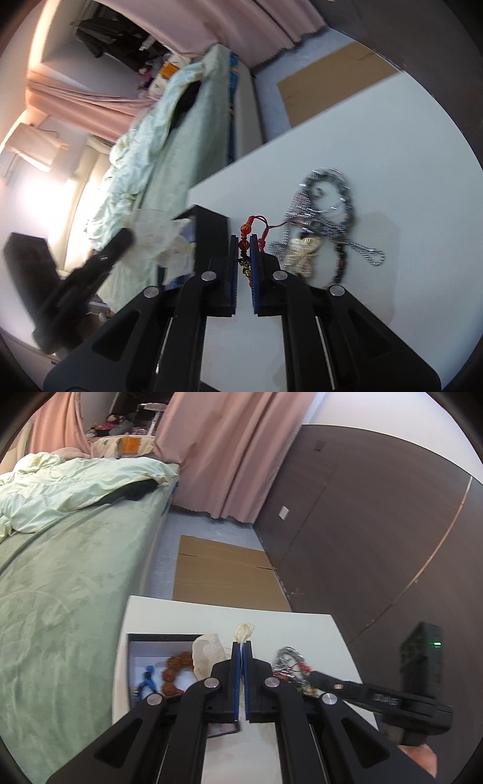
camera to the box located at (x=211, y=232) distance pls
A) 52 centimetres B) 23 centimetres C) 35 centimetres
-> B) 23 centimetres
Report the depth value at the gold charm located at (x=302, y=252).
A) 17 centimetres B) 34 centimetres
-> A) 17 centimetres
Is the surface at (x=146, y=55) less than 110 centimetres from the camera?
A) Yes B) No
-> B) No
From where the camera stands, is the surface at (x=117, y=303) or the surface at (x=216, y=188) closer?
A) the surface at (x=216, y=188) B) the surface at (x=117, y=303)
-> A) the surface at (x=216, y=188)
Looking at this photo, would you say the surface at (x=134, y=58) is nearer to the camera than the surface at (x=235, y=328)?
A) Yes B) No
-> B) No
